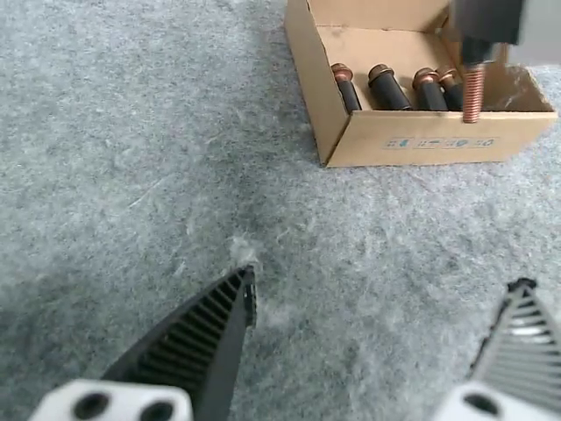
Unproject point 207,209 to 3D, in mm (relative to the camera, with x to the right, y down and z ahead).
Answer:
(-44, -1, 238)

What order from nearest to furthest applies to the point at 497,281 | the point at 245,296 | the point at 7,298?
the point at 245,296 < the point at 7,298 < the point at 497,281

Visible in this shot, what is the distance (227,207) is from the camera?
241mm

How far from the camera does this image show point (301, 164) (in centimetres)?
26.9

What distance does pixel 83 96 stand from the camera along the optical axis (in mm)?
264

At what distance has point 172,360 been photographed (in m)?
0.089

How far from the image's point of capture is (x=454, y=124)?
9.72 inches

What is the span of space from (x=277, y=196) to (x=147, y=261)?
0.286 feet

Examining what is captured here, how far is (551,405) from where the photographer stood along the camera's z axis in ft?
0.237

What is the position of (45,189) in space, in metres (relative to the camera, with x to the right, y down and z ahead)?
(-0.134, -0.012, 0.225)

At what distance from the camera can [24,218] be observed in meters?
0.214

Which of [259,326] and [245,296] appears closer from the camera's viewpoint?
[245,296]

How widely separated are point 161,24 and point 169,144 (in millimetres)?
120

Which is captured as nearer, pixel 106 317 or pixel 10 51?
pixel 106 317

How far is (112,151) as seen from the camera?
24.6cm

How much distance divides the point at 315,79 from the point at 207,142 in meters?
0.086

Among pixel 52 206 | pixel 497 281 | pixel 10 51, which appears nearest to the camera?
pixel 52 206

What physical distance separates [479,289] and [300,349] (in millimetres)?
121

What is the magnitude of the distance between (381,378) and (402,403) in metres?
0.015

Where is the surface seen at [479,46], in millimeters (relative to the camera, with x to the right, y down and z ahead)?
(103, -85, 206)

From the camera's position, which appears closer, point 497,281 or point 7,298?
point 7,298

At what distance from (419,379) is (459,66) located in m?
0.271

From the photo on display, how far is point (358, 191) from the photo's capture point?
0.266 m
